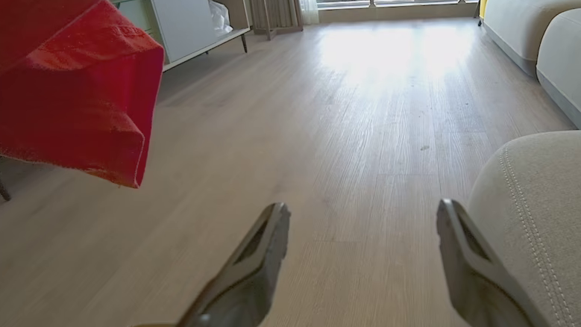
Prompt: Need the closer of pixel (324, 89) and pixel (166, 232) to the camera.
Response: Pixel (166, 232).

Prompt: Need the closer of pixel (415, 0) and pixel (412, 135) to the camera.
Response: Pixel (412, 135).

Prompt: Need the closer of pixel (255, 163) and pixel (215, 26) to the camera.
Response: Pixel (255, 163).

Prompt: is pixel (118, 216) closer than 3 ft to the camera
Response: No.

